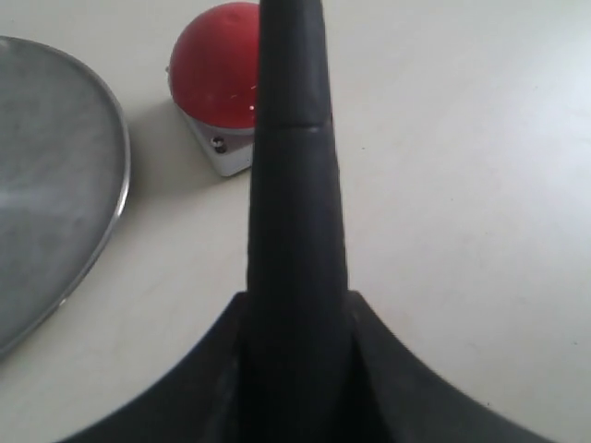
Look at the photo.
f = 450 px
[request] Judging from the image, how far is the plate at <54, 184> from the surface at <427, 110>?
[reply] ~25.2 cm
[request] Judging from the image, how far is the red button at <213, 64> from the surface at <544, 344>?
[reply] ~23.3 cm
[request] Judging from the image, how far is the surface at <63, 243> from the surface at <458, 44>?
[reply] ~31.4 cm
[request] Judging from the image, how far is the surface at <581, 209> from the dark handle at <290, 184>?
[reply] ~26.3 cm
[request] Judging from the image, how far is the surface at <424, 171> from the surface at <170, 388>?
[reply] ~25.4 cm
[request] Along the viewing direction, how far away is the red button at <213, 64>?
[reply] ~25.7 cm
